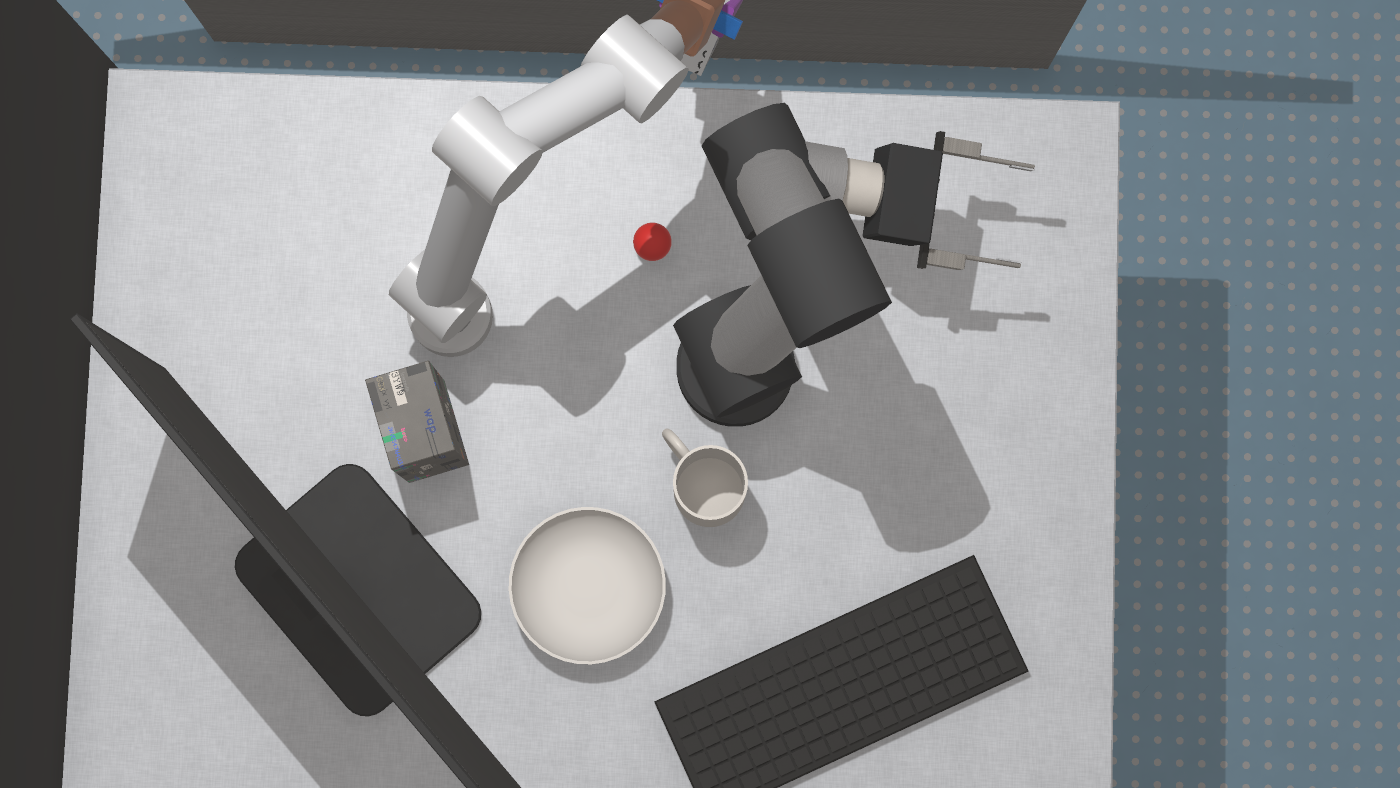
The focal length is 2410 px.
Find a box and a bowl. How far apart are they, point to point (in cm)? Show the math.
Box: at (417, 422), depth ~ 232.3 cm
Bowl: at (587, 585), depth ~ 245.3 cm
Offset in the image plane ~ 23.0 cm
Depth offset = 245.3 - 232.3 = 13.0 cm
Distance = sqrt(offset in the image plane**2 + depth offset**2) = sqrt(23.0**2 + 13.0**2) = 26.4 cm
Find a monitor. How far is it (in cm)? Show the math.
Pixel: (359, 555)
Edges: (249, 591), (377, 483)
Size in the image = sqrt((377 - 249)**2 + (591 - 483)**2) = 167 px
Real size ~ 17.0 cm
Distance = focal length * real size / size in the image = 2410 * 17.0 / 167 = 245.3 cm
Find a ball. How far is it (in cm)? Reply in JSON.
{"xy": [652, 241], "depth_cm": 246.2}
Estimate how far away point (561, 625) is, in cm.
244.5
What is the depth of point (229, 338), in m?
2.488
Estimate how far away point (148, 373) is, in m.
2.179
